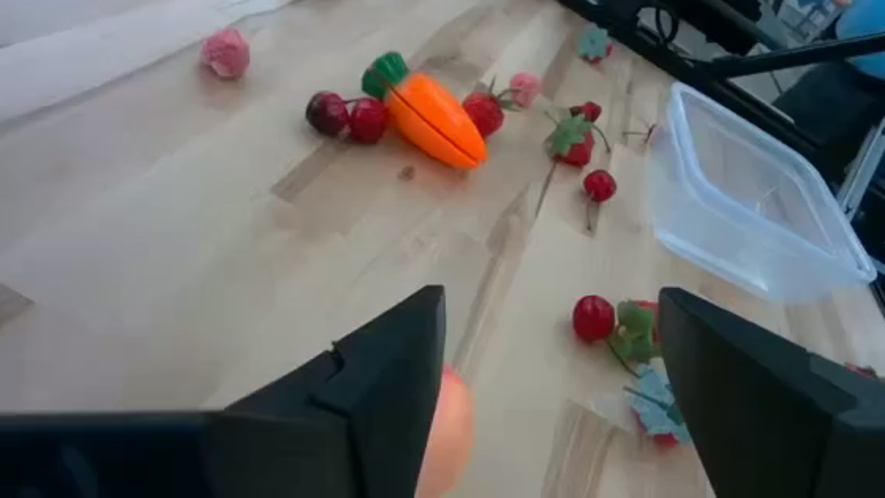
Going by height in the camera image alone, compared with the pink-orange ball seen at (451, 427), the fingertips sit higher.
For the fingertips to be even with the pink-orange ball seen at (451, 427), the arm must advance 6 cm.
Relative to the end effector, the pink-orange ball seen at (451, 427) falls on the left.
